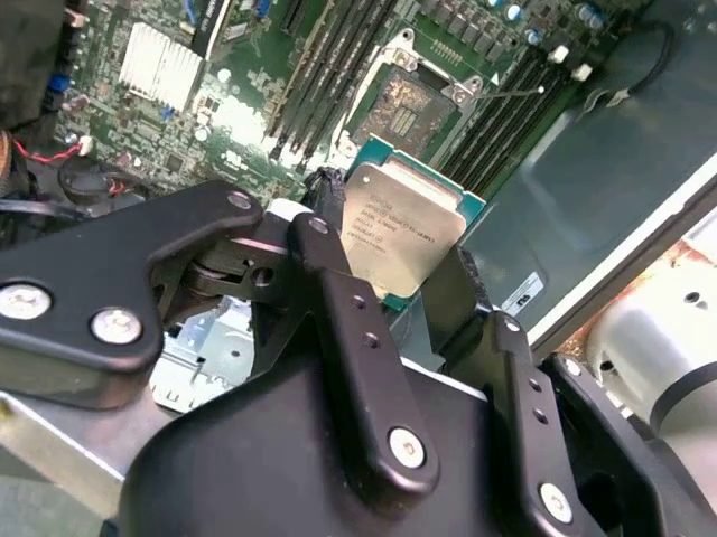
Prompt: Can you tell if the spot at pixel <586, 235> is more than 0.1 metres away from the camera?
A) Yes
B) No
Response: A

